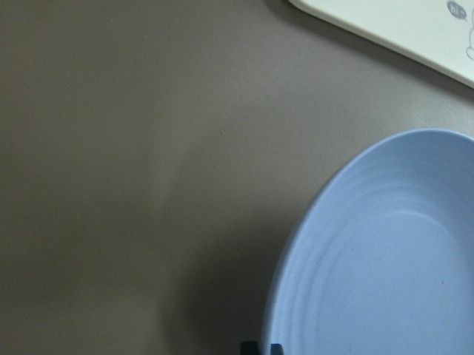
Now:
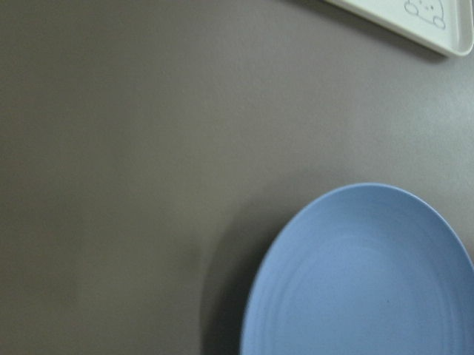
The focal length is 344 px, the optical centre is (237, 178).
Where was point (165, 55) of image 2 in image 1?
[210, 95]
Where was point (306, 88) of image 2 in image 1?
[354, 127]
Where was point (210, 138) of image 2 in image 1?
[254, 186]
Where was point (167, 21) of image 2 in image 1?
[213, 56]
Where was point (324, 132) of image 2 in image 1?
hidden
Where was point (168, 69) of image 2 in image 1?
[212, 110]
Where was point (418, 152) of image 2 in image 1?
hidden
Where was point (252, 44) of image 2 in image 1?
[300, 80]
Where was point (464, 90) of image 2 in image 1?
out of view
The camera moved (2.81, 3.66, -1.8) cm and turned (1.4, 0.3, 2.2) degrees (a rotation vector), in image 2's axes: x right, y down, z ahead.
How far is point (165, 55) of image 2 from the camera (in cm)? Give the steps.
In image 1: (210, 95)
Lens distortion: small
Without the rotation = (210, 95) rotated by (-1.4, -0.3, -2.2) degrees = (205, 105)
Shift in y = 105 − 55 = 50 px
Pixels from centre = 105 − 178 = -73 px
Depth = (focal length × move down − pixels from centre × move ahead) ÷ shift = (344 × 3.66 − (-73) × (-1.8)) ÷ 50 = (1259.04 − 131.4) ÷ 50 = 1127.64 ÷ 50 = 22.6 cm
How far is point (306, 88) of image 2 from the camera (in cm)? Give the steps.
In image 1: (354, 127)
Lens distortion: small
Without the rotation = (354, 127) rotated by (-1.4, -0.3, -2.2) degrees = (350, 131)
Shift in x = 350 − 306 = 44 px
Pixels from centre = 350 − 237 = 113 px
Depth = (focal length × move right − pixels from centre × move ahead) ÷ shift = (344 × 2.81 − 113 × (-1.8)) ÷ 44 = (966.64 − (-203.4)) ÷ 44 = 1170.04 ÷ 44 = 26.6 cm
